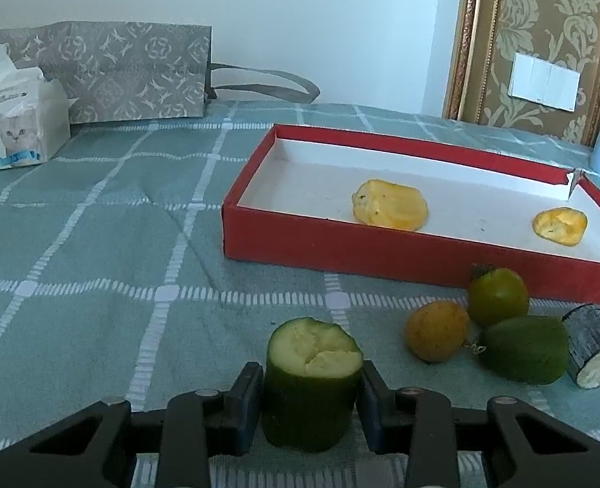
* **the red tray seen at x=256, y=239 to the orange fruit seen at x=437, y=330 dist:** 4.4 inches
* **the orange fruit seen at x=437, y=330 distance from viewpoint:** 7.1 inches
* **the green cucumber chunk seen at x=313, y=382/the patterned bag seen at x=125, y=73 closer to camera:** The green cucumber chunk
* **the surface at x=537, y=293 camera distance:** 9.3 inches
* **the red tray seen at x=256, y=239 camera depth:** 9.5 inches
